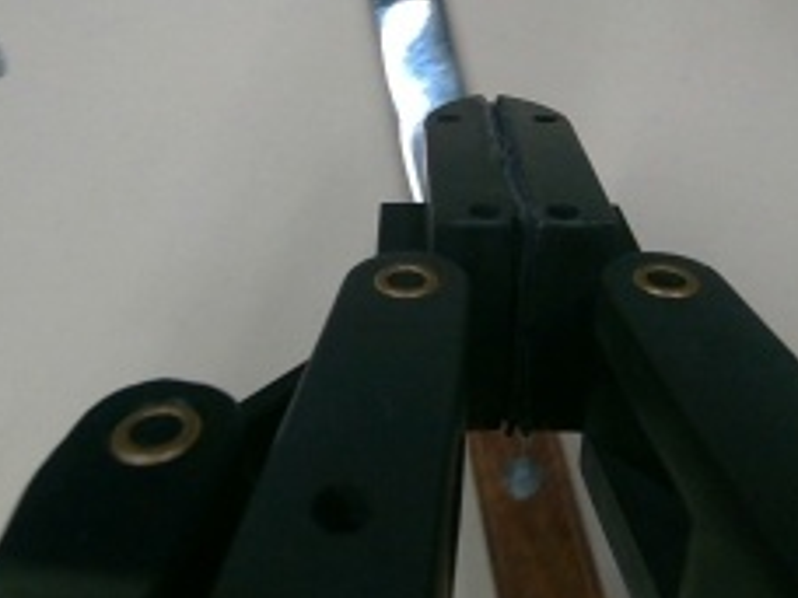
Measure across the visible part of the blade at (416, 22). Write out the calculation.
Physical size ≈ 1.3 cm
Edge pixels: (380, 30), (441, 17)
Size in the image = √((441 - 380)² + (30 - 17)²) = 62 px
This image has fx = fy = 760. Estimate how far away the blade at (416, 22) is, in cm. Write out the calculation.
Distance from the camera = focal length · physical size / size in the image = 760 · 1.3 / 62 = 15.9 cm
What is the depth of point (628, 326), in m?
0.071
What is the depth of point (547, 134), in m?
0.101
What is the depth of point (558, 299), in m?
0.084
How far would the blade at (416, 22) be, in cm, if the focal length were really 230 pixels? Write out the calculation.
Distance from the camera = focal length · physical size / size in the image = 230 · 1.3 / 62 = 4.8 cm
